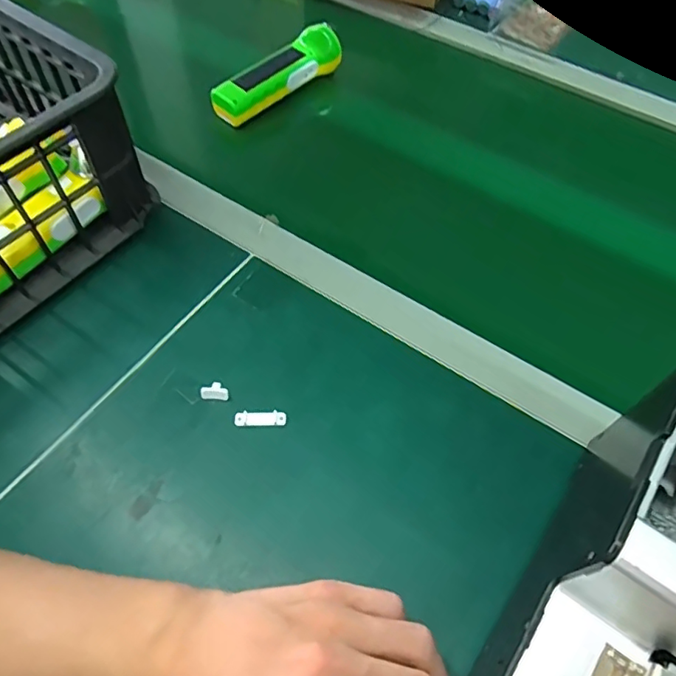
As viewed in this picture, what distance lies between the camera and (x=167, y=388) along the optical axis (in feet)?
1.34

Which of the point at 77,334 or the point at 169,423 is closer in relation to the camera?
the point at 169,423

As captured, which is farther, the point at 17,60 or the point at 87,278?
the point at 17,60

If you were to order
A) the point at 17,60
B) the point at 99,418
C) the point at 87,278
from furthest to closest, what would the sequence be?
1. the point at 17,60
2. the point at 87,278
3. the point at 99,418

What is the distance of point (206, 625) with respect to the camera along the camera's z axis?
0.28 metres

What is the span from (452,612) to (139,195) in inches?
16.51

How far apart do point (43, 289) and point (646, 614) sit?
0.47m

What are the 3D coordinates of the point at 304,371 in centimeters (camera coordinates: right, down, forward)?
(-2.7, 2.7, 42.7)

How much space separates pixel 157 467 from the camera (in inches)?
14.93

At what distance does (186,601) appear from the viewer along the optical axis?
29.9 cm

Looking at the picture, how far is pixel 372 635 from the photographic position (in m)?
0.27

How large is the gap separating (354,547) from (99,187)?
1.146ft

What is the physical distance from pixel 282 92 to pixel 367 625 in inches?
21.94

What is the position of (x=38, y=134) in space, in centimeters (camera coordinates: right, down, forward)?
(-20.3, -13.8, 36.3)

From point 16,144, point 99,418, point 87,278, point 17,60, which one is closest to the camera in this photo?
point 16,144

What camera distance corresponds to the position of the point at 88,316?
0.44m

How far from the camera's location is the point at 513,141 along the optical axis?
1017mm

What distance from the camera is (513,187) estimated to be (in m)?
1.07

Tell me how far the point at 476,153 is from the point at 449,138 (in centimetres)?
6.2

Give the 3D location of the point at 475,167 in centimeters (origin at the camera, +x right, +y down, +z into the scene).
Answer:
(27.4, -33.9, 106.8)

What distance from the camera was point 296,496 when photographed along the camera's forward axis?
0.37m

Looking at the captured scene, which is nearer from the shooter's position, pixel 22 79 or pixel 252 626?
pixel 252 626

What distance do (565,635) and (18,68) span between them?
0.65 meters
